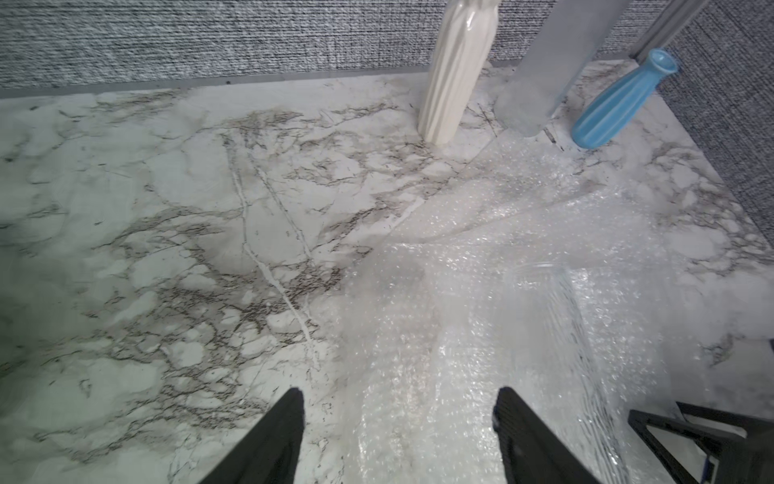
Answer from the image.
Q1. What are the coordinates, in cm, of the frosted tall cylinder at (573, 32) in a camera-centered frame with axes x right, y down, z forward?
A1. [21.1, -23.8, 32.2]

